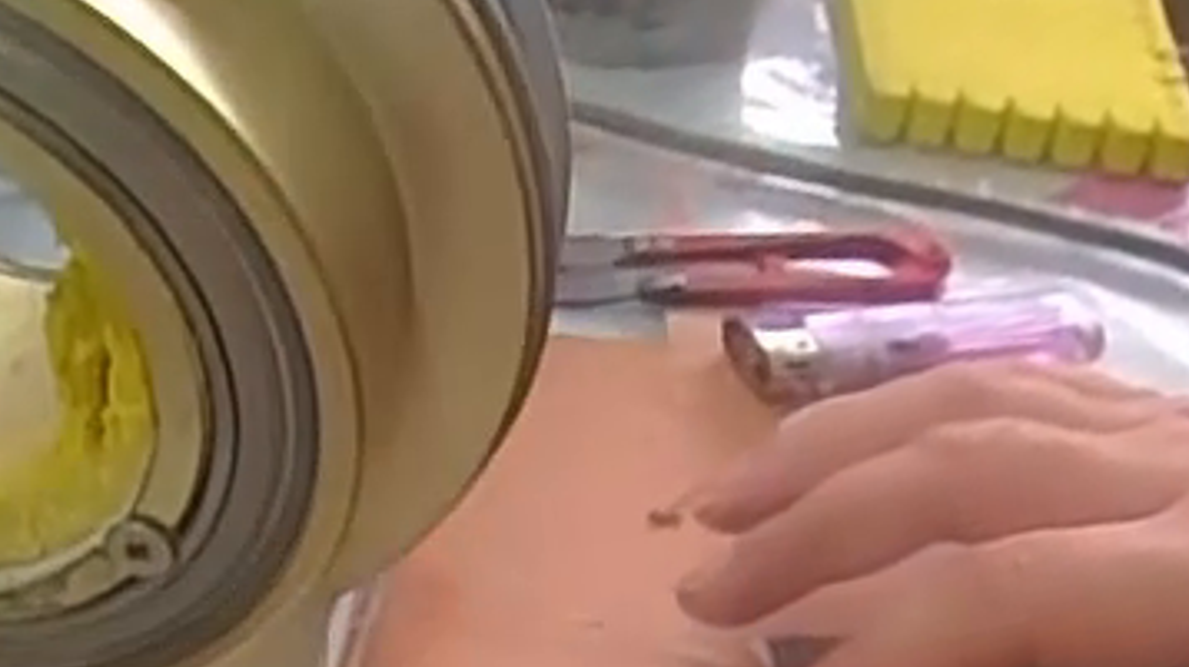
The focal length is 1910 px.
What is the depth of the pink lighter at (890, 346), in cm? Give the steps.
Opposite edges: (731, 363), (1106, 332)
Physical size ≈ 7.7 cm
Apparent size = sqrt((1106 - 731)^2 + (363 - 332)^2) = 376 px
Depth = focal length * physical size / apparent size = 1910 * 7.7 / 376 = 39.1 cm
